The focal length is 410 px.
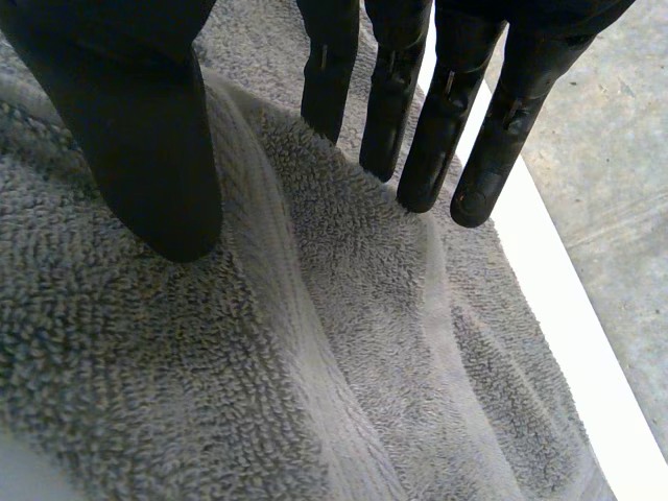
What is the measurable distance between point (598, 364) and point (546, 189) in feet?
0.799

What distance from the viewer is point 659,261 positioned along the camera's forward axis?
1.464 feet

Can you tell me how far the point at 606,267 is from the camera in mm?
481

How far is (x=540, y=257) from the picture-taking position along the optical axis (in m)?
0.448

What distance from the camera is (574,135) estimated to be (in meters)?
0.544

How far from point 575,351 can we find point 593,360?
0.110 ft

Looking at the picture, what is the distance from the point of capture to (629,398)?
42.3 cm

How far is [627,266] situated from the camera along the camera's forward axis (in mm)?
467

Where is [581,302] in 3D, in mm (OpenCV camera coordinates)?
(288, 63, 467)

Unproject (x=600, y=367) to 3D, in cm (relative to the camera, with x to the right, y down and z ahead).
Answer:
(27.6, 12.3, 41.5)

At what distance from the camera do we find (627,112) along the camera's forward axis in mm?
503

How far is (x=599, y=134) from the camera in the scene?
0.522 metres

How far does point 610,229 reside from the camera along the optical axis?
1.601 ft

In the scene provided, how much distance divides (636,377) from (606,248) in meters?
0.146

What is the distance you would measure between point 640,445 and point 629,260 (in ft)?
0.643

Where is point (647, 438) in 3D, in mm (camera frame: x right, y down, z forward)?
(314, 190, 404)

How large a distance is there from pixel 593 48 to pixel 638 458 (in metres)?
0.503
